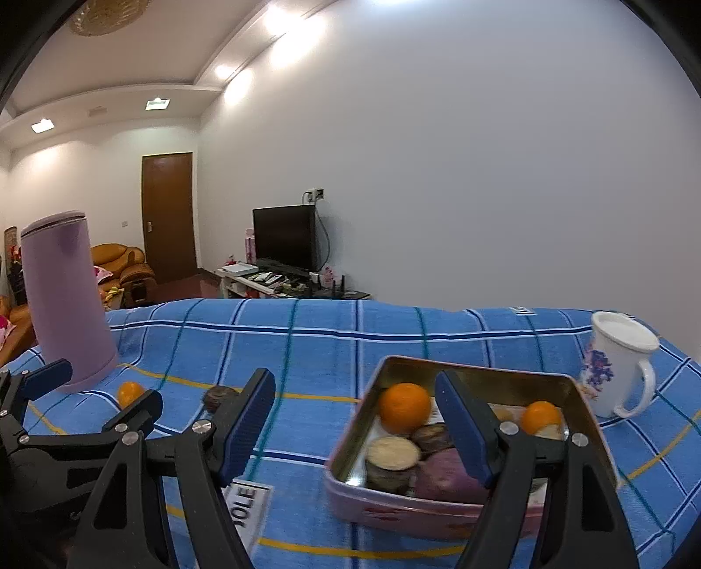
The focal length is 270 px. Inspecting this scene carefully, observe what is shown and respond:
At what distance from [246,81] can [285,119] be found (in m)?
1.21

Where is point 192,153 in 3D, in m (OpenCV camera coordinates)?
(-2.656, -2.449, 3.364)

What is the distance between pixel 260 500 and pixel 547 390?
275 millimetres

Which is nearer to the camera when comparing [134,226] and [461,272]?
[461,272]

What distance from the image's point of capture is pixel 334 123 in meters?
1.50

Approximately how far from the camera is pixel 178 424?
7.92 inches

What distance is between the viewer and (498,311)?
320 millimetres

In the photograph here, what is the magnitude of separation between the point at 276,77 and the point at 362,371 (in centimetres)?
271.5

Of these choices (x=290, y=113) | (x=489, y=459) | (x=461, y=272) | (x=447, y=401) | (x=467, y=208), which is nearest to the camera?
(x=489, y=459)

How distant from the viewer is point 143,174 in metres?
2.85

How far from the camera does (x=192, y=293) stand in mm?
3082

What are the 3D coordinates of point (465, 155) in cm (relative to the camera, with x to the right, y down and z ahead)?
(52.4, -69.0, 105.5)

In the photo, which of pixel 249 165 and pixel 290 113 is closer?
pixel 290 113

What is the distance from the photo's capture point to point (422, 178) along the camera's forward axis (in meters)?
1.24

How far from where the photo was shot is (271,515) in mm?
133

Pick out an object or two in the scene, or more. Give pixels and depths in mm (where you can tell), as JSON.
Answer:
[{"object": "floral mug", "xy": [622, 368]}, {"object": "pink tin", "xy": [397, 512], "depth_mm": 115}]

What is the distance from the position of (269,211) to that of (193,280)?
2.58m

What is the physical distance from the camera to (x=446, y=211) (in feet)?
3.94
